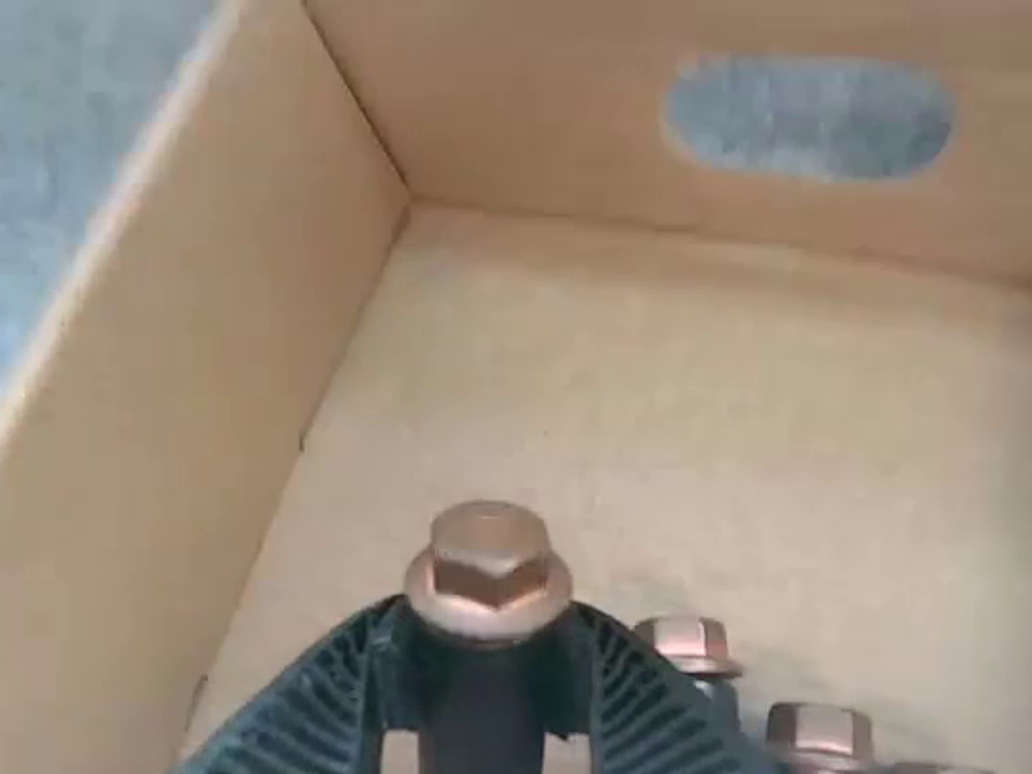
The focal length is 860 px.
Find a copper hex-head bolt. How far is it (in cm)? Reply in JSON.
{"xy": [487, 582], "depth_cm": 10.3}
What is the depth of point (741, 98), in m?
0.209
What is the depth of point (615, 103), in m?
0.174
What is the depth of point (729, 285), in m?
0.198
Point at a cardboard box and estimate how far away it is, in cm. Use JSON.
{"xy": [903, 468], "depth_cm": 17.4}
